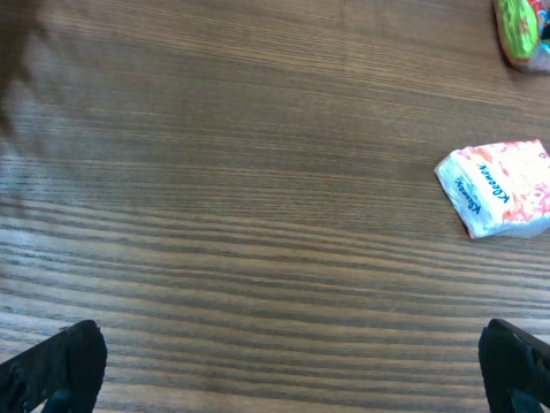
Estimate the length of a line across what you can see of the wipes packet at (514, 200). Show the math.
Actual size ≈ 7.0 cm
Endpoints: (483, 145), (534, 235)
Apparent size = √((534 − 483)² + (235 − 145)²) = 103 px
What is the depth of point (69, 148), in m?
0.211
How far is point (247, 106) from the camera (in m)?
0.249
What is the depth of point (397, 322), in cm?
21.0
